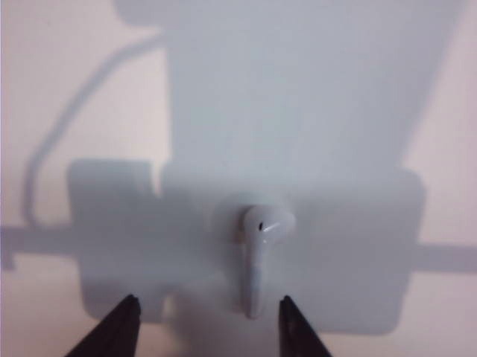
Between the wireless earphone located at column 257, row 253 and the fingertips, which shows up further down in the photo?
The fingertips

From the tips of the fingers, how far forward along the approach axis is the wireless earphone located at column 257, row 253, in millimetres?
Around 29 mm

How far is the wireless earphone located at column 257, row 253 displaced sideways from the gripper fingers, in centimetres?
Right 1.4 cm

